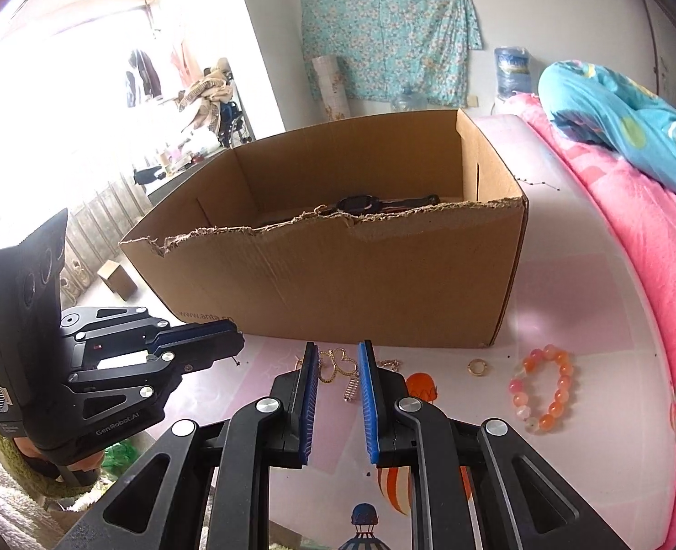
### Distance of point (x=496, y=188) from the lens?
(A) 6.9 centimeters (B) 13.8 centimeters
(B)

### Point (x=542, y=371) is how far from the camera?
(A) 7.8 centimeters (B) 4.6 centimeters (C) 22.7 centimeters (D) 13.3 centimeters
(D)

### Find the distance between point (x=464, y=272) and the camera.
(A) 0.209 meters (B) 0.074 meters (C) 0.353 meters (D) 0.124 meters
(D)

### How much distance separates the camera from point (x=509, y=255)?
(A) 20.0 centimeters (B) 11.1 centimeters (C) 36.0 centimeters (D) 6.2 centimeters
(B)

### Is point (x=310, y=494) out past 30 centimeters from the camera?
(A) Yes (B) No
(B)

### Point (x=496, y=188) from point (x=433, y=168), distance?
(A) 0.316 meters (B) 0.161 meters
(B)

